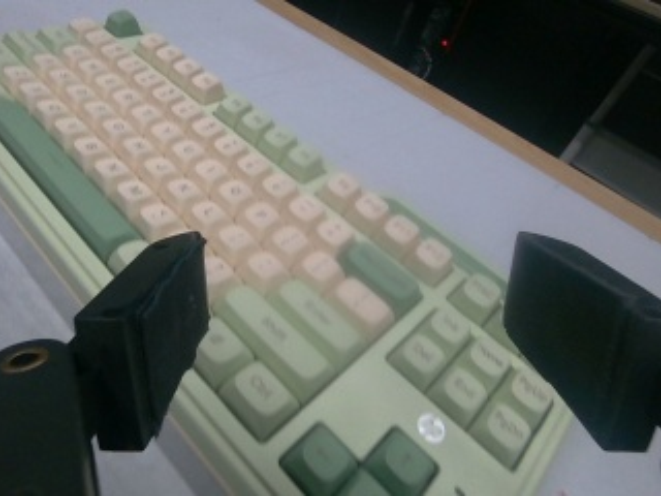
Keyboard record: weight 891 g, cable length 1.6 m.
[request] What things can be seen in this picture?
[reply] A keyboard on a pale tabletop with a wood-coloured edge, two dark gripper fingers, and a small red light in the dark background.
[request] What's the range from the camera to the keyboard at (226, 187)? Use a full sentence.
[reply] The camera is separated from the keyboard at (226, 187) by 8.4 inches.
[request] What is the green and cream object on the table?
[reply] A computer keyboard.
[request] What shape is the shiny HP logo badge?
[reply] The logo badge is round.
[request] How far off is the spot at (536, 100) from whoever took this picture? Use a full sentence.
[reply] From the viewpoint of this photo, the spot at (536, 100) is 61.0 inches away.
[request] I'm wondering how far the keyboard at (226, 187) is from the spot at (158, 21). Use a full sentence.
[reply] The 3D distance between the spot at (158, 21) and the keyboard at (226, 187) comes to 11.0 inches.
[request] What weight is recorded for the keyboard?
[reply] 891 g
